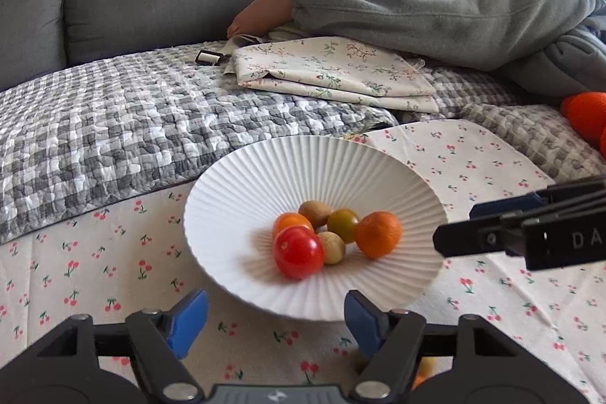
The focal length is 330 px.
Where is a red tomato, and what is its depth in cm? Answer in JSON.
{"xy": [298, 251], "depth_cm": 21.8}
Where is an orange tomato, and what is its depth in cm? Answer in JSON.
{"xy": [379, 231], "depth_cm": 23.1}
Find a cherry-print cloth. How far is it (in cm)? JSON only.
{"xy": [108, 263], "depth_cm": 26.0}
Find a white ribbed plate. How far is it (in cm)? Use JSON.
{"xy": [235, 202], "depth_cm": 28.4}
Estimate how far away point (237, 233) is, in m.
0.26
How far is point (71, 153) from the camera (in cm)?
30.4
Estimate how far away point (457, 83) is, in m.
0.51
